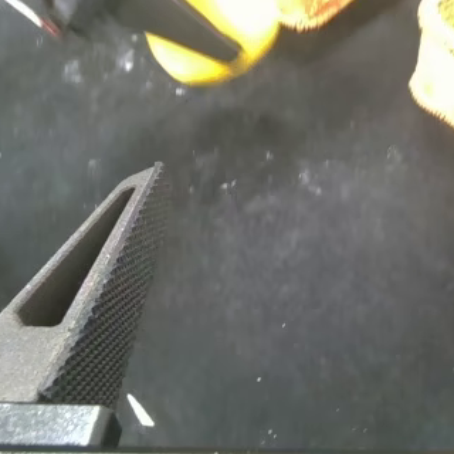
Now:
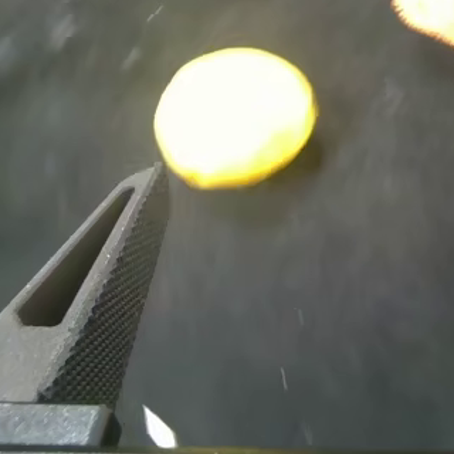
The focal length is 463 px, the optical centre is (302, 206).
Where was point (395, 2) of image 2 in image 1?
[410, 83]
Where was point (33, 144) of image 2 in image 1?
[85, 145]
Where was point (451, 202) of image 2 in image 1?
[430, 250]
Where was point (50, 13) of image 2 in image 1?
[123, 45]
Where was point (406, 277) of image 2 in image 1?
[381, 306]
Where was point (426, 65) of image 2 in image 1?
[426, 137]
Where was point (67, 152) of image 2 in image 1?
[112, 157]
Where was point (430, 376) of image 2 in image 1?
[388, 394]
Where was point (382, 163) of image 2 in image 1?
[376, 209]
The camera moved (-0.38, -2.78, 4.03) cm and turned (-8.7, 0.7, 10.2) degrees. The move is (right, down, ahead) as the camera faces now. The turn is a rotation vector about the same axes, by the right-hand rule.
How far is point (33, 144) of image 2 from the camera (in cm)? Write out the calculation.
In image 1: (85, 145)
Lens distortion: small
Without the rotation = (85, 145) rotated by (8.7, -0.7, -10.2) degrees = (58, 113)
Parallax in y = 113 - 144 = -31 px
Pixels from centre = 113 - 206 = -93 px
Depth = (focal length * move down - pixels from centre * move ahead) / parallax = (463 * (-2.78) - (-93) * 4.03) / (-31) = (-1287.14 - (-374.79)) / (-31) = -912.35 / (-31) = 29.4 cm
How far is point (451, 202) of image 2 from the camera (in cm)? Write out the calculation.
In image 1: (430, 250)
Lens distortion: small
Without the rotation = (430, 250) rotated by (8.7, -0.7, -10.2) degrees = (424, 157)
Parallax in y = 157 - 202 = -45 px
Pixels from centre = 157 - 206 = -49 px
Depth = (focal length * move down - pixels from centre * move ahead) / parallax = (463 * (-2.78) - (-49) * 4.03) / (-45) = (-1287.14 - (-197.47)) / (-45) = -1089.67 / (-45) = 24.2 cm
